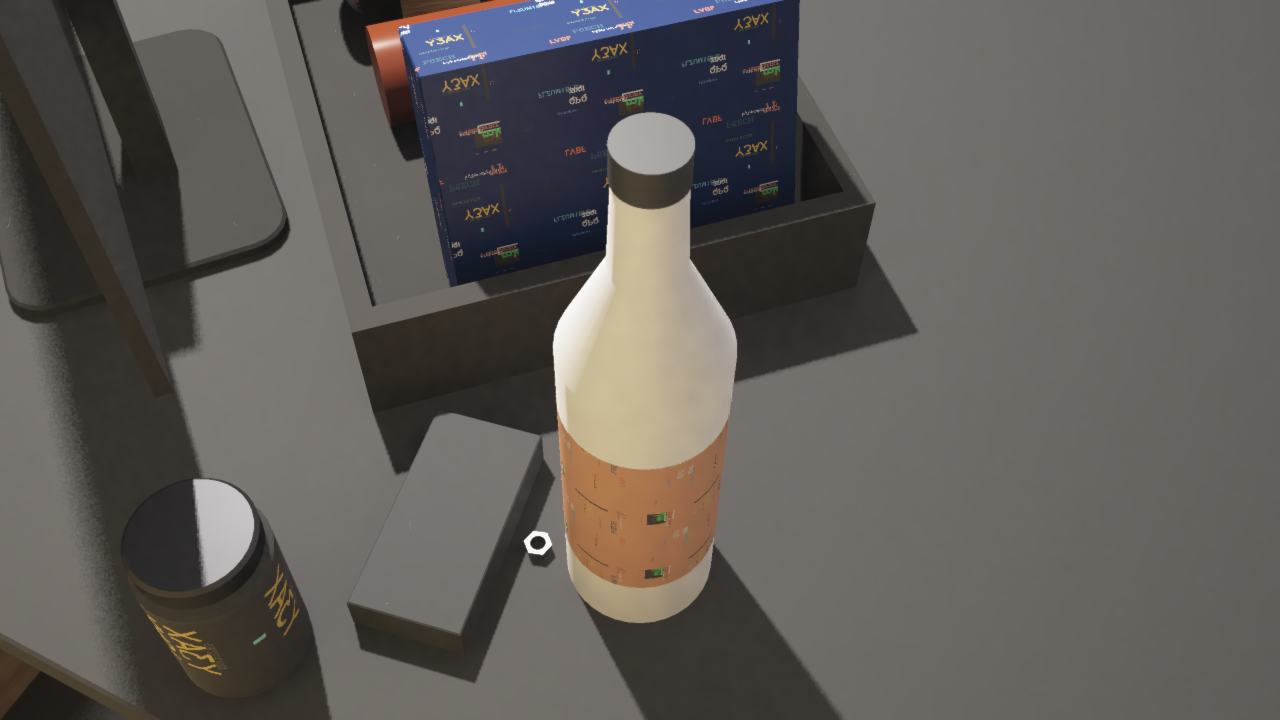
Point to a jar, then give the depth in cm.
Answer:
(216, 586), 55.1 cm

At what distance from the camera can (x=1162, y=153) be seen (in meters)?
0.87

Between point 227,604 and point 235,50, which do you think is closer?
point 227,604

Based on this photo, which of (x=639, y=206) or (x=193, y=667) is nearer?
(x=639, y=206)

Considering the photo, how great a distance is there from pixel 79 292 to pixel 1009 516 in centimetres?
55.2

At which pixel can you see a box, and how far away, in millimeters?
(561, 99), 673 millimeters

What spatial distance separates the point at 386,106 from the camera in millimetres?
846

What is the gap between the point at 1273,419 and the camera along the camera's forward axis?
74.4 centimetres

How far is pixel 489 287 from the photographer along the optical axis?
69.6 cm

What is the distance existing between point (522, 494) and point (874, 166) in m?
0.34

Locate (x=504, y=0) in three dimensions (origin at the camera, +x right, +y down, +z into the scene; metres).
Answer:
(-0.089, -0.236, 0.852)

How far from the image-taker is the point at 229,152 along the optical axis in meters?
0.84

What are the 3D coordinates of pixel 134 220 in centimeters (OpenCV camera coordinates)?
(-31.4, -8.7, 80.8)

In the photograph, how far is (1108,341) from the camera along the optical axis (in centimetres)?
77.5

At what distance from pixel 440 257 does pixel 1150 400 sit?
430mm

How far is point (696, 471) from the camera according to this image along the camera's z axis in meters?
0.56

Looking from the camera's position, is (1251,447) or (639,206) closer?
(639,206)

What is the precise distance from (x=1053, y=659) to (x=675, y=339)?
297mm

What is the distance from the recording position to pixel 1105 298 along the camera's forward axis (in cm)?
79.5
